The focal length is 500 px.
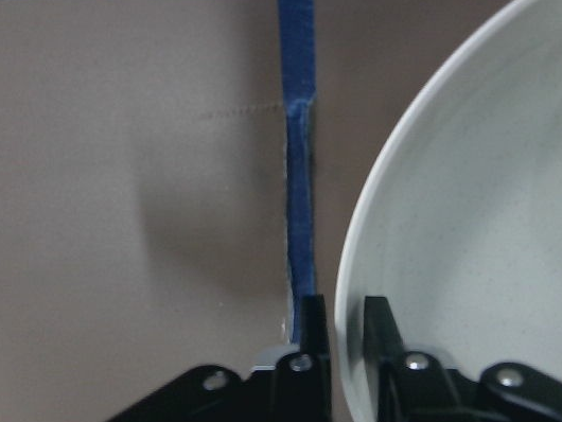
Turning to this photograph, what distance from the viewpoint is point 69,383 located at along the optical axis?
0.175m

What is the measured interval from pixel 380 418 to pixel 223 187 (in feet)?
0.265

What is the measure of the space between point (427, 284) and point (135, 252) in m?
0.098

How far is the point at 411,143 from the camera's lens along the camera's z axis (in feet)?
0.502

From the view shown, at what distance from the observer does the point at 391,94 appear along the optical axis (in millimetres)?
151

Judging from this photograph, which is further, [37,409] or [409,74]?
[37,409]

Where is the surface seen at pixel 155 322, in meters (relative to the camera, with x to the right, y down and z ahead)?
(-0.042, 0.038, 0.170)

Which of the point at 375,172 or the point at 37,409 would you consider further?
the point at 37,409

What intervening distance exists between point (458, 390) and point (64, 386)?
5.30 inches

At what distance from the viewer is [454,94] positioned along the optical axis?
0.149 m

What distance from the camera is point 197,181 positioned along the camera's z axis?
156 mm

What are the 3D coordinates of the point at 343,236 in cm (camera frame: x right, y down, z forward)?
(2.1, 0.9, 16.4)

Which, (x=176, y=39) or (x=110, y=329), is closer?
(x=176, y=39)

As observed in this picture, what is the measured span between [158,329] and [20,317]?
0.144 feet

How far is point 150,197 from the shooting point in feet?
0.516

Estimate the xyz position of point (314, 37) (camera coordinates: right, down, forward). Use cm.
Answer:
(1.0, -5.1, 14.5)

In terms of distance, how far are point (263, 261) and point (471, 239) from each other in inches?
2.77

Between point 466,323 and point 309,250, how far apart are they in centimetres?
6.3

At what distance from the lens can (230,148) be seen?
154 mm

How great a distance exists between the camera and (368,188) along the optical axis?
0.157 metres

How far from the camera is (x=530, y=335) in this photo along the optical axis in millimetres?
177
